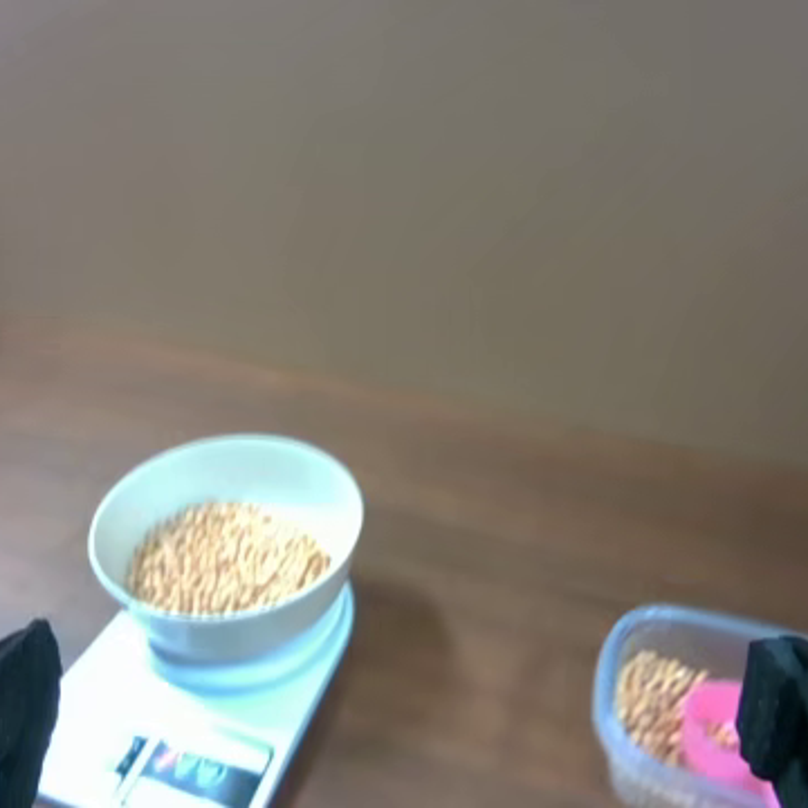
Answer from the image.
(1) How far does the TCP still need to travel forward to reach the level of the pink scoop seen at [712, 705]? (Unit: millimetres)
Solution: 232
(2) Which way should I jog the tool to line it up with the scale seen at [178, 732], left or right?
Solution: left
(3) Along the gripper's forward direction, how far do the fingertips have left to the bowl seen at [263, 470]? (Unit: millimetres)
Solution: 387
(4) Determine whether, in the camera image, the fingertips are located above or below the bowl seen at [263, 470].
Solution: Below.
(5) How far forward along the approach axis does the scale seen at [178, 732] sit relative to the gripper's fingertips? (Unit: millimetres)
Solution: 231
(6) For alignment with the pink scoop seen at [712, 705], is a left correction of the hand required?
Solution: No.
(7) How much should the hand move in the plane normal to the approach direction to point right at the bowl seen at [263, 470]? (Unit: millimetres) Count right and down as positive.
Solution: (-110, 192)
